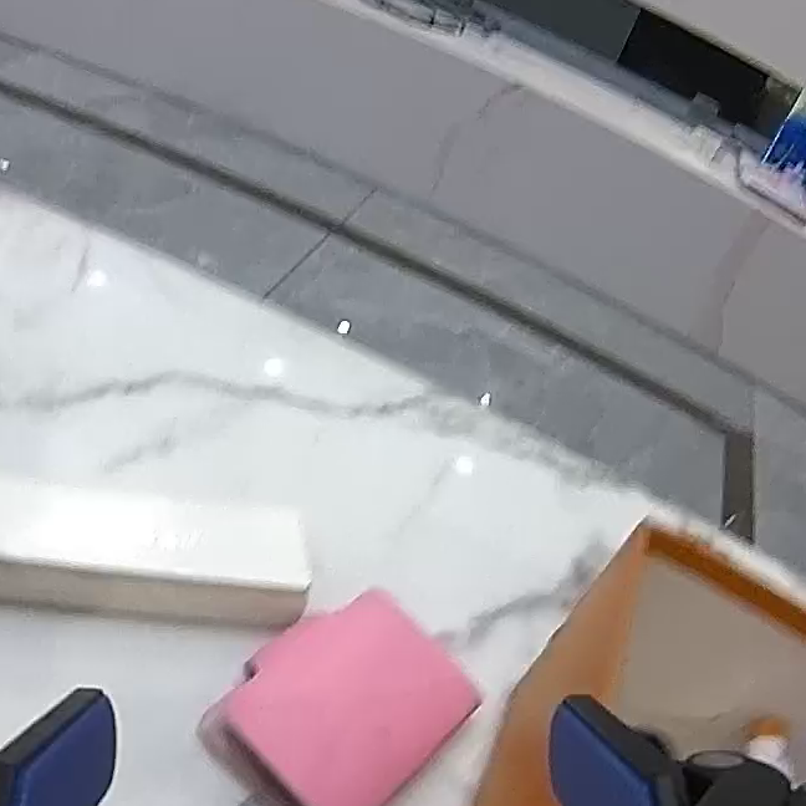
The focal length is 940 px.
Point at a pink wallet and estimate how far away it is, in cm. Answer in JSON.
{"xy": [347, 720], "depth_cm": 34.3}
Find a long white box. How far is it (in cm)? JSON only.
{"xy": [123, 565], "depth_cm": 36.0}
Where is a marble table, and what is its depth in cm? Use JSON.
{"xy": [129, 347], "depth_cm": 49.8}
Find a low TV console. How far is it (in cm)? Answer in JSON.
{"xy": [478, 61], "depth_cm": 143.7}
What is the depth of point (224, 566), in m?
0.375
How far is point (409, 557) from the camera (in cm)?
45.2
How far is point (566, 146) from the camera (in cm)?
146.8
